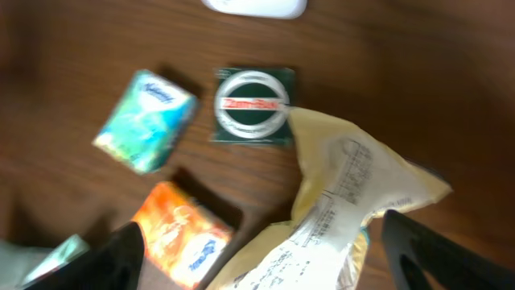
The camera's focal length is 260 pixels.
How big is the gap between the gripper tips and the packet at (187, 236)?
Close to 12.0 cm.
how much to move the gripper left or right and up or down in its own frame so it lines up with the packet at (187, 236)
You'd move 5.2 cm left and 7.5 cm down.
